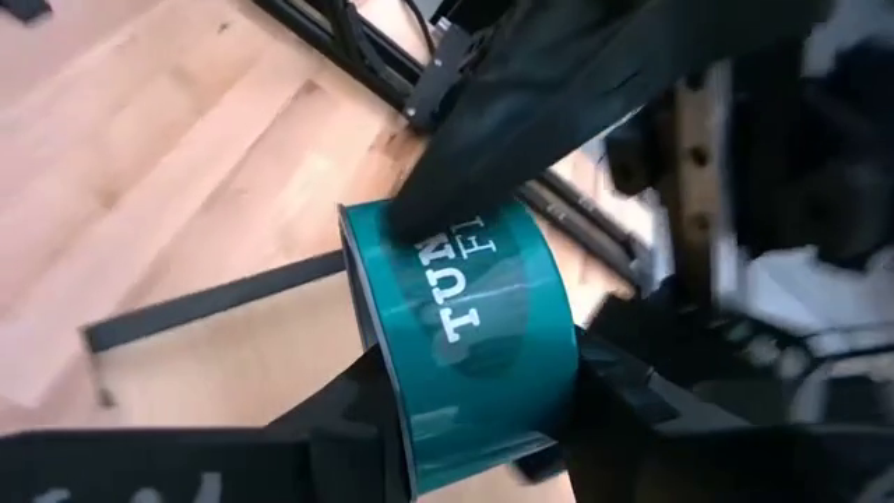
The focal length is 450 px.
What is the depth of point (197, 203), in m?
0.373
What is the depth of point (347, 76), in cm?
51.6
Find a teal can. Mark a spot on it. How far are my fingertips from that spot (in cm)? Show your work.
Where the fingertips would meet: at (487, 331), depth ~ 10.9 cm
Teal can: at (461, 299), depth ~ 8.0 cm
Forward = object depth - fingertip depth = 8.0 - 10.9 = -2.9 cm
Right of the fingertips ~ -0.7 cm
Down from the fingertips ~ -1.0 cm
Total distance = sqrt(forward**2 + right**2 + down**2) = sqrt((-2.9)**2 + (-0.7)**2 + (-1.0)**2) = 3.1 cm
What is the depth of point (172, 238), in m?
0.352
